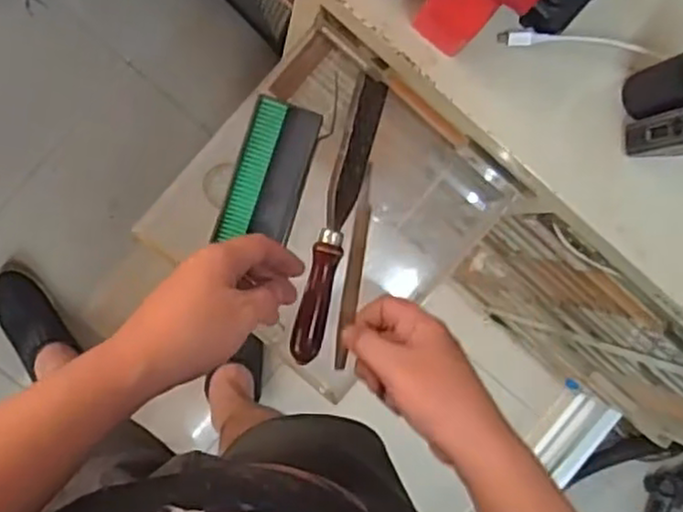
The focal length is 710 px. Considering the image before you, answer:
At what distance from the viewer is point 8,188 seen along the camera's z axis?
1341 millimetres

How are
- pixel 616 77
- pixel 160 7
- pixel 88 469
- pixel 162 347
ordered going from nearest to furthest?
pixel 162 347
pixel 616 77
pixel 88 469
pixel 160 7

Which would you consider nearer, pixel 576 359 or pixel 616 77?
pixel 616 77

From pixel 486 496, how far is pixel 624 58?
0.344 m

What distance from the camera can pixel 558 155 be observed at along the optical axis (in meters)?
0.557

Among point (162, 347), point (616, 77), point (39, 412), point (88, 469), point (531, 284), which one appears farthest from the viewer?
point (531, 284)

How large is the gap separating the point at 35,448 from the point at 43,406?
0.94 inches

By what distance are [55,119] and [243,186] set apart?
2.919ft

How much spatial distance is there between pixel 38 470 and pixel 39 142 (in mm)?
1093

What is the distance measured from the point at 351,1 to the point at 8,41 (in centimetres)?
105.0

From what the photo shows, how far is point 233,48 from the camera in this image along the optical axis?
51.50 inches

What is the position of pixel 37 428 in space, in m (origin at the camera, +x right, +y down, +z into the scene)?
(-0.173, 0.098, 0.401)

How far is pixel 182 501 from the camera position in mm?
389

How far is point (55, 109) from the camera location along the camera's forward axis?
1.360 m

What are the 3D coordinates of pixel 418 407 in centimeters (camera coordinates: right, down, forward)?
(5.4, 10.7, 50.3)

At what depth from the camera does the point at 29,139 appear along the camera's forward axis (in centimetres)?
135.1

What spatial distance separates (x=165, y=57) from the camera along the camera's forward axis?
53.01 inches

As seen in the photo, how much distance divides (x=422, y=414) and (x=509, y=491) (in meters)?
0.075

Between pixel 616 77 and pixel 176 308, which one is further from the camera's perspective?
pixel 616 77

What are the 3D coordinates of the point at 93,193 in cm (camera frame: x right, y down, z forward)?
(-47.9, -12.1, 136.4)

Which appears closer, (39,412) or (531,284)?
(39,412)

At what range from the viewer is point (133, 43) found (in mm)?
1351

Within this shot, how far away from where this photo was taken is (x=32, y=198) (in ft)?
4.427
